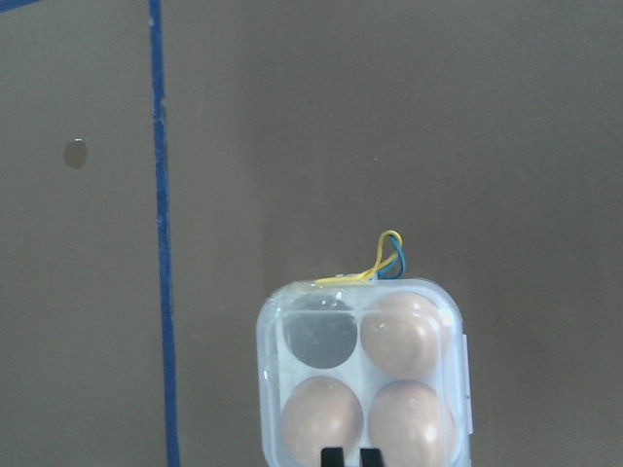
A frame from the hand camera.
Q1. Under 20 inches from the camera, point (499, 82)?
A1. Yes

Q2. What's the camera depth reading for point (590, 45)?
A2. Roughly 9.4 inches

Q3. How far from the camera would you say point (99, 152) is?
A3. Roughly 13.6 inches

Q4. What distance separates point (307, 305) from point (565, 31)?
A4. Roughly 8.1 inches

